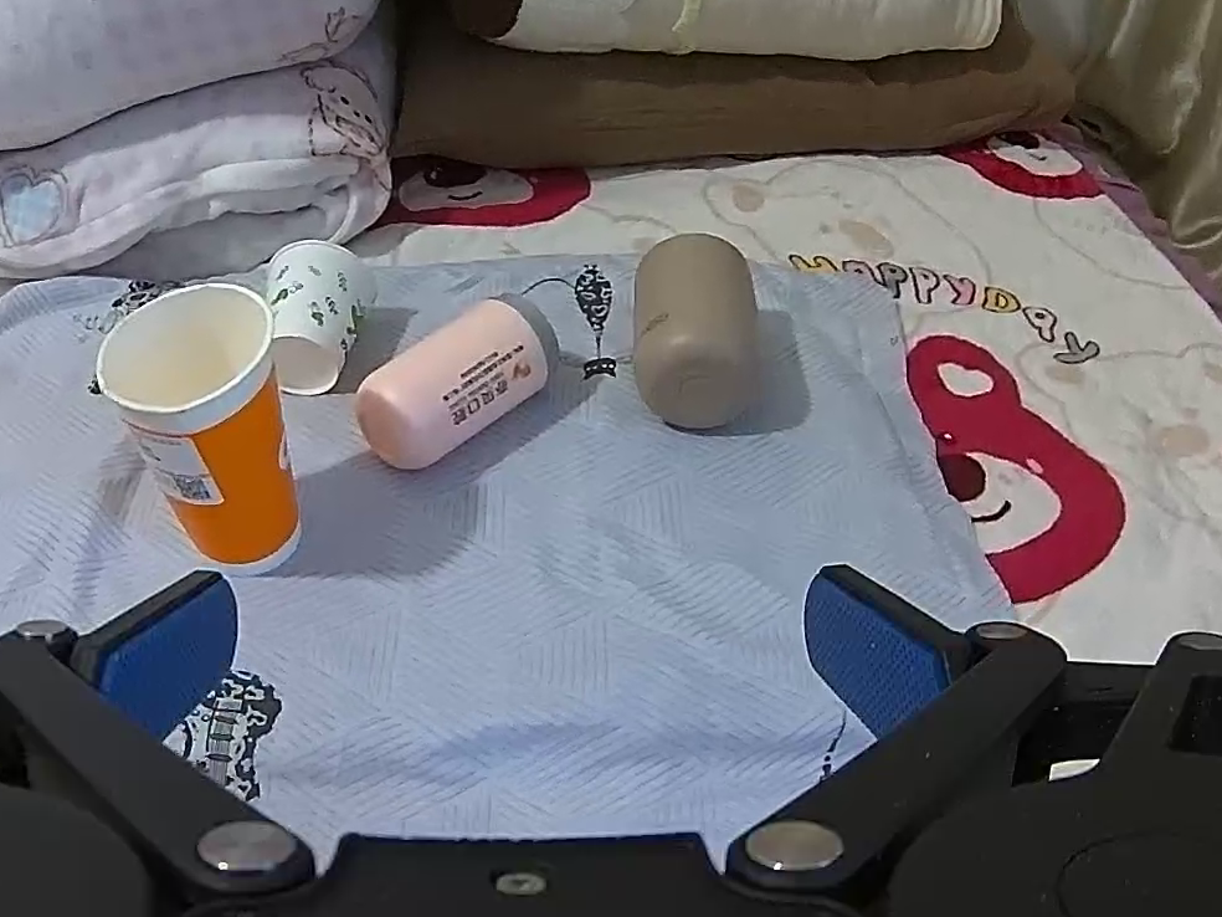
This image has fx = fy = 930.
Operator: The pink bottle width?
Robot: It measures about 5.8 centimeters.
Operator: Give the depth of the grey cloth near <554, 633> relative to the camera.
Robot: Somewhere near 43.0 centimeters.
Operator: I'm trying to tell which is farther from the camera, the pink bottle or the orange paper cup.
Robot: That would be the pink bottle.
